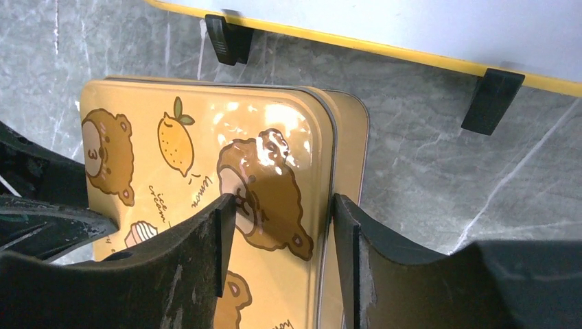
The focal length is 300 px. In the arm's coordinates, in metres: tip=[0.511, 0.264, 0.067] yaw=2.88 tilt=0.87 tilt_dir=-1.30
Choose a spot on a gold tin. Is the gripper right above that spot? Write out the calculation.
Gold tin: pixel (191, 140)
Going straight down, the gripper lands at: (284, 200)
Offset right in the picture ≈ -0.047 m
Offset up in the picture ≈ 0.030 m
Picture right, in the arm's axes = (cos(yaw), sin(yaw)) = (cos(2.88), sin(2.88)) = (-0.966, 0.259)
Picture up, in the arm's axes = (-sin(yaw), cos(yaw)) = (-0.259, -0.966)
Move = offset right × picture right + offset up × picture up = -0.047 × (-0.966, 0.259) + 0.030 × (-0.259, -0.966) = (0.038, -0.041) m
Goal = tip + move = (0.511, 0.264) + (0.038, -0.041) = (0.549, 0.223) m
Length of the move = √(0.038² + (-0.041)²) = 0.056 m
Lined up (within 0.02 m)? 0.056 ≥ 0.02, so no
